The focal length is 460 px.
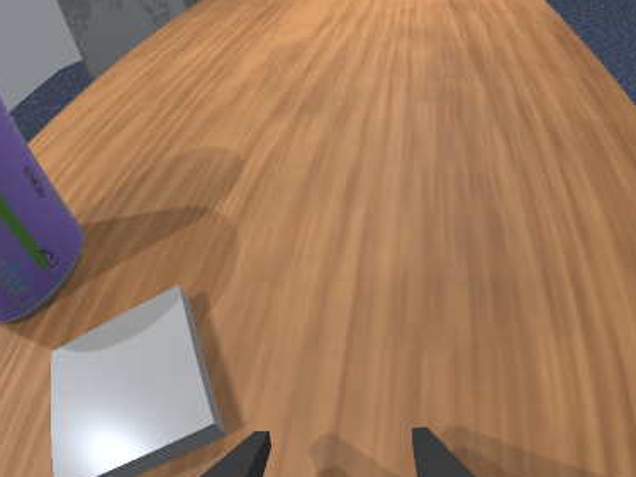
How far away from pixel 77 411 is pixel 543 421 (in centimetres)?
15.3

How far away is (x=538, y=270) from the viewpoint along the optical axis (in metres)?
0.145

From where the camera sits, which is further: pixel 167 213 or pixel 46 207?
pixel 167 213

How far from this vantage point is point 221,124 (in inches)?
11.50

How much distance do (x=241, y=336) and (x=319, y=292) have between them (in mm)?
32

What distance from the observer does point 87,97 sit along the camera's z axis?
469 mm

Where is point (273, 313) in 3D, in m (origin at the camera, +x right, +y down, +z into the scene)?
(-0.016, 0.026, 0.161)

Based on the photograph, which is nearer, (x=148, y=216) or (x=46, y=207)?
(x=46, y=207)

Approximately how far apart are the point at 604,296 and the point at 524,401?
4.9 cm

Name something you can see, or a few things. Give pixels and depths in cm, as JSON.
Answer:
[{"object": "tile", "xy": [129, 398], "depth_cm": 13.8}]

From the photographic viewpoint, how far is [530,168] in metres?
0.186

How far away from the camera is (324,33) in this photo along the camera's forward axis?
1.293 feet

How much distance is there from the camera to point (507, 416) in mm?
111

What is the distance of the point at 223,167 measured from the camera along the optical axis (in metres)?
0.248

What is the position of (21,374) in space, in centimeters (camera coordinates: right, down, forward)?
(-13.9, 5.8, 17.3)

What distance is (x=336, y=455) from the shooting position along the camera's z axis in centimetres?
11.6

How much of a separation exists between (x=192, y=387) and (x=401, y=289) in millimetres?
77
